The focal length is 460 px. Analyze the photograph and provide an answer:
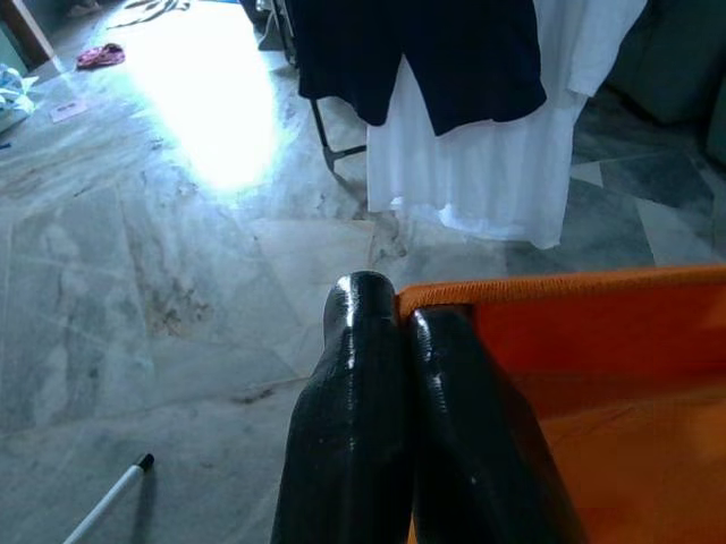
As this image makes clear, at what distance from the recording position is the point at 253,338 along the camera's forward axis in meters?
0.94

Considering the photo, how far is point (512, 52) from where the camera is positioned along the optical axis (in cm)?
67.4

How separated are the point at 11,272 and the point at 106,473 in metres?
0.67

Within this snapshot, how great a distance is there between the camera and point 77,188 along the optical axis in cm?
137.5

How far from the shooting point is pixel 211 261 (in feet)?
3.62

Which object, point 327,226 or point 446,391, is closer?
point 446,391

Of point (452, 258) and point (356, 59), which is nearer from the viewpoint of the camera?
point (356, 59)

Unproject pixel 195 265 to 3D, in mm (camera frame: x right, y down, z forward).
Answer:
(-412, -19, 1100)

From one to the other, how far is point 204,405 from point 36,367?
40.4cm

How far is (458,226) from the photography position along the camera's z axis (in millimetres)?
1034

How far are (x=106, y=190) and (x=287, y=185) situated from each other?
56.2 cm

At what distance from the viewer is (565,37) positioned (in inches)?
27.04

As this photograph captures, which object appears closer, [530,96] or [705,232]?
[530,96]

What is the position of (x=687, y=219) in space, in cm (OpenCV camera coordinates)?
(72.7, -12.4, 103.3)

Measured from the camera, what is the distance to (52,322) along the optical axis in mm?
1035

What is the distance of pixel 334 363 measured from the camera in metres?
0.07

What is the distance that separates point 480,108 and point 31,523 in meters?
1.02
